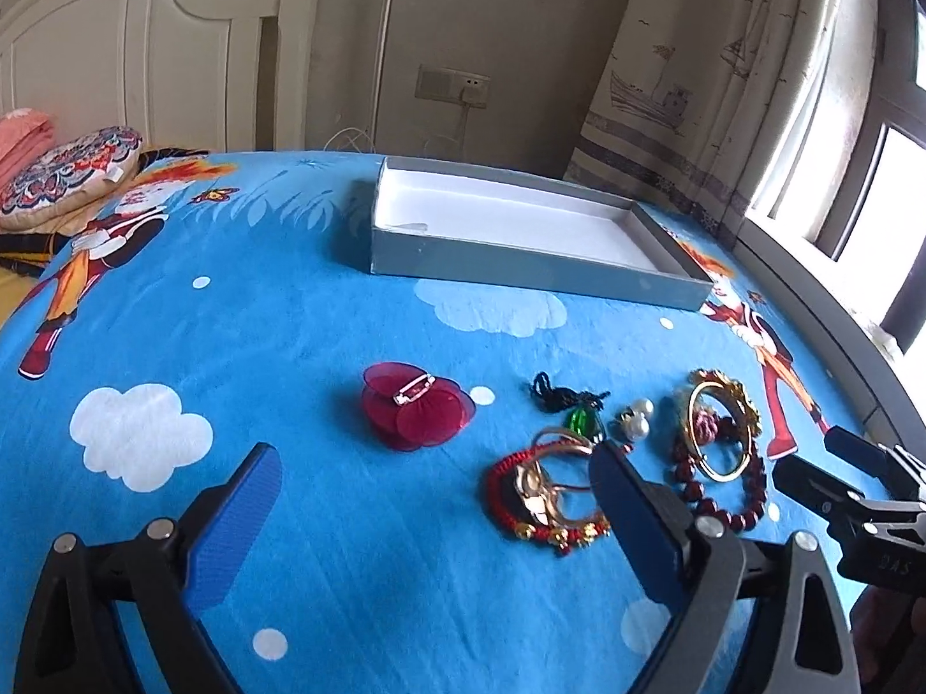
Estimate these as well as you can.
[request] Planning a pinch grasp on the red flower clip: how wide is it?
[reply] 4.6cm.
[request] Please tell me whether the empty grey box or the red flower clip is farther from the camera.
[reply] The empty grey box.
